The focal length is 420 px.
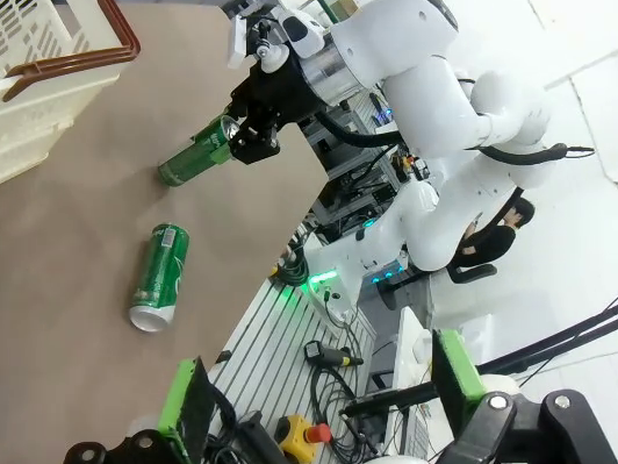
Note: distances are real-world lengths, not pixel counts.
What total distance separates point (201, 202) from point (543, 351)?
2.669 feet

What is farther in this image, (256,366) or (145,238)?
(256,366)

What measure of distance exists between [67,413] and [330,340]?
0.886 metres

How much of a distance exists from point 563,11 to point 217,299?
4.491 meters

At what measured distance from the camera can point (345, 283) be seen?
1.248 meters

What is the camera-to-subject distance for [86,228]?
1.616 ft

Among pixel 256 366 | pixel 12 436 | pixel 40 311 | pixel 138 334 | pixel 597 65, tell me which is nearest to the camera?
pixel 12 436

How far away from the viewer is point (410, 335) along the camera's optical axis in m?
1.572

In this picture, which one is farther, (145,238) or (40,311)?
(145,238)

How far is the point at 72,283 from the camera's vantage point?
0.441 metres

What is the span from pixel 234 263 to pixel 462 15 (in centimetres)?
395.9

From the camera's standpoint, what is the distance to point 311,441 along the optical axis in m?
0.820

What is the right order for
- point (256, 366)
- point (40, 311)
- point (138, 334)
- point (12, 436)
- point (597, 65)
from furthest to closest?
point (597, 65), point (256, 366), point (138, 334), point (40, 311), point (12, 436)

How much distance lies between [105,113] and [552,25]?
443.9 cm

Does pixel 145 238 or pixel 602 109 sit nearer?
pixel 145 238

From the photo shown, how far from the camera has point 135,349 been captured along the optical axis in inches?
19.28

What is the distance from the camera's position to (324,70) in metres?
0.481

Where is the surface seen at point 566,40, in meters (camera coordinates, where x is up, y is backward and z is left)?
(1.973, -3.486, -2.684)

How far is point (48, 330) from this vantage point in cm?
38.5

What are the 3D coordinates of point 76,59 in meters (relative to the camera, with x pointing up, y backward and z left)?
(0.142, -0.291, 0.192)

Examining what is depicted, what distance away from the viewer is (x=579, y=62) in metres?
3.569

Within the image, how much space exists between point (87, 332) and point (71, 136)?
277 mm

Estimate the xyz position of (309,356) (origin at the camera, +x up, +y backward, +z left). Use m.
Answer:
(-0.321, -1.058, -0.002)
